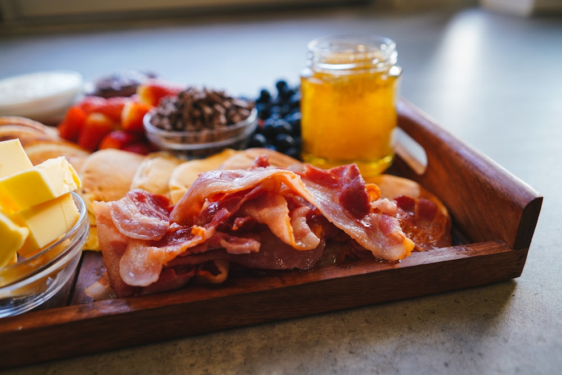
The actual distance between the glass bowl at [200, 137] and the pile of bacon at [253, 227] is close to 149 mm.
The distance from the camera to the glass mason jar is 443 mm.
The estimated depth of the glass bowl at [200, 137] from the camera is 480 mm.
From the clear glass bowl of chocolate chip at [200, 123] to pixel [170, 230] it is 156 mm.
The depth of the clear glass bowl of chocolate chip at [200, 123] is 487 mm.
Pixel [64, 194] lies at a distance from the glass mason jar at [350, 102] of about 213 mm.
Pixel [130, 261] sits 340 mm from the camera.
